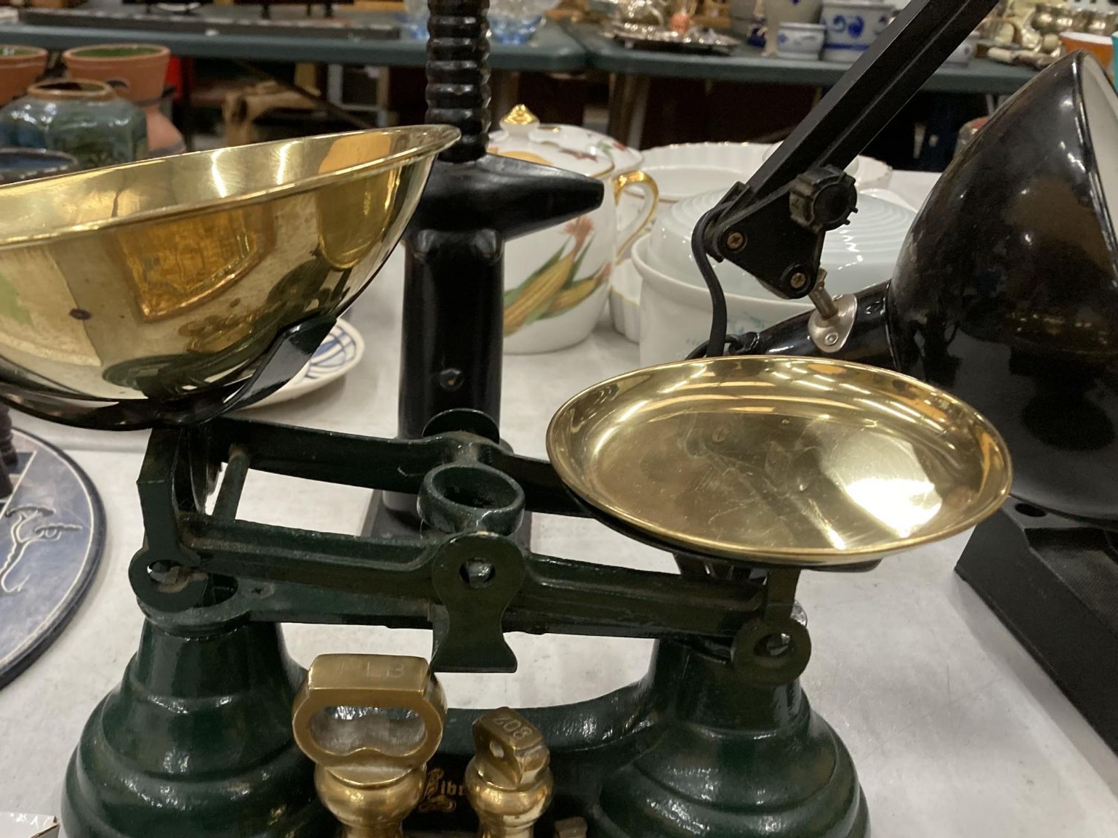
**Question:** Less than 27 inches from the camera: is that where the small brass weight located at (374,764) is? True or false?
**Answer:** True

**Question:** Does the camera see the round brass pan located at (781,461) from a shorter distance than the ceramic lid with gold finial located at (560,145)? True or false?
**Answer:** True

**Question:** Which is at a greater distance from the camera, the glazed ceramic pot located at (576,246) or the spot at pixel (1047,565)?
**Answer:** The glazed ceramic pot located at (576,246)

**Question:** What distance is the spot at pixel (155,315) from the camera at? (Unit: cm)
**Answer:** About 49.3 centimetres

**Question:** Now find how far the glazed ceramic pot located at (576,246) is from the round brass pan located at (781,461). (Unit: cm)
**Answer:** About 35.2 centimetres

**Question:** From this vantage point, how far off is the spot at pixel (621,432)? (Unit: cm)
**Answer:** About 57.5 centimetres

